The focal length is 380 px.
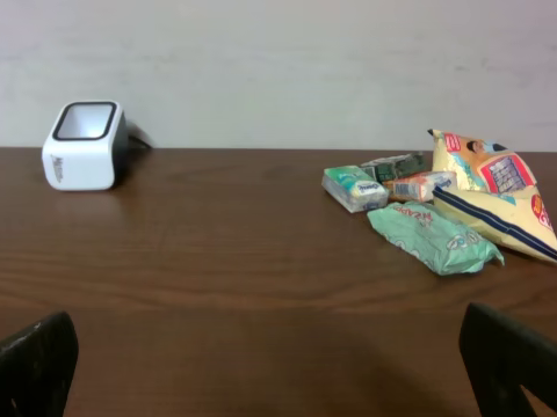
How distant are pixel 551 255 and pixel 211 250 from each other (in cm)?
32.4

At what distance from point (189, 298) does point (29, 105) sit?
1.515 feet

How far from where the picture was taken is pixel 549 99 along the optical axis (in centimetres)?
58.6

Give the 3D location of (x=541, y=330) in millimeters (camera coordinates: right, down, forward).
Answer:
(212, 99, 311)

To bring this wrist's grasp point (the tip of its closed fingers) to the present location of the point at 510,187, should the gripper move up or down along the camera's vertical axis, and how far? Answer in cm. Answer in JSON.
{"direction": "up", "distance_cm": 5.8}

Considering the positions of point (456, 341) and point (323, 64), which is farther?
point (323, 64)

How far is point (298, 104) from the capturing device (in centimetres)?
58.2

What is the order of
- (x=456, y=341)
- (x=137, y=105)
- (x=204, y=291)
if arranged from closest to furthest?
(x=456, y=341)
(x=204, y=291)
(x=137, y=105)

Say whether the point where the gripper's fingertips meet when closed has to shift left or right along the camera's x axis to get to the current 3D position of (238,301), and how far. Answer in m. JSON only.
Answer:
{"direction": "left", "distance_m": 0.031}

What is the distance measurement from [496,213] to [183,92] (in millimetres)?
445

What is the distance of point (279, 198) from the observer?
0.484 m

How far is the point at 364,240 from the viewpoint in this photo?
411 mm

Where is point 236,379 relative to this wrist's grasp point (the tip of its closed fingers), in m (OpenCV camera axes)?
(-0.026, 0.087, 0.172)

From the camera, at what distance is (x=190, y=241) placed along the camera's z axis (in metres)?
0.404

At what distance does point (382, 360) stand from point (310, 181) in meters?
0.288

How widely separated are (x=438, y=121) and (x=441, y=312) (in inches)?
14.65

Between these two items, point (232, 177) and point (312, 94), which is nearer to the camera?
point (232, 177)

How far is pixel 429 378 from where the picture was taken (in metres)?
0.271

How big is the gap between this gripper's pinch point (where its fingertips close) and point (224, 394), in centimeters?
18.9

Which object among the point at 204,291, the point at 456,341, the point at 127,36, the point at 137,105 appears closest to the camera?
the point at 456,341

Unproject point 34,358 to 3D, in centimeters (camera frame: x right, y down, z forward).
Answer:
(-5.0, 3.1, 7.4)

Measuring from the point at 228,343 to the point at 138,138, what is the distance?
0.426 meters

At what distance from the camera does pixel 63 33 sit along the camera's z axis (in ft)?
1.712

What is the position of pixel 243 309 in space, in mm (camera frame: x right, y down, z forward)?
(-31, 87, 323)

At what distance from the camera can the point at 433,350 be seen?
0.957 ft

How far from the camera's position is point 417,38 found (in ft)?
1.769
